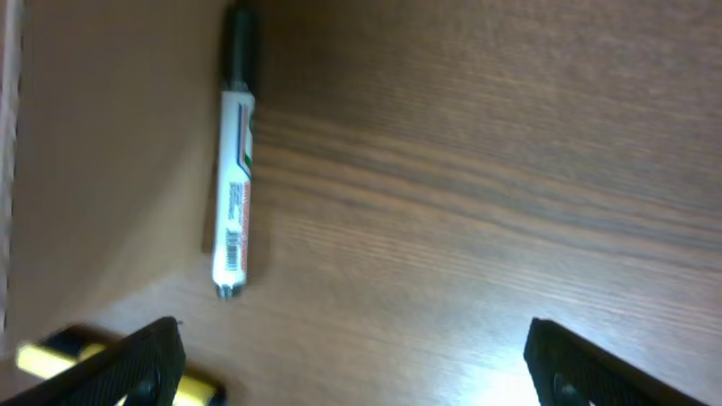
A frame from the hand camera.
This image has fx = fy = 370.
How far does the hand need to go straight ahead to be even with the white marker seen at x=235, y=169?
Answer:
approximately 9.5 centimetres
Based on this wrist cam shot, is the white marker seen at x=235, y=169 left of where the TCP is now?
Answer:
yes
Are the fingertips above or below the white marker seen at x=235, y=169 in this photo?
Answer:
below
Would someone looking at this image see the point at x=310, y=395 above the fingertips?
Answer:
no
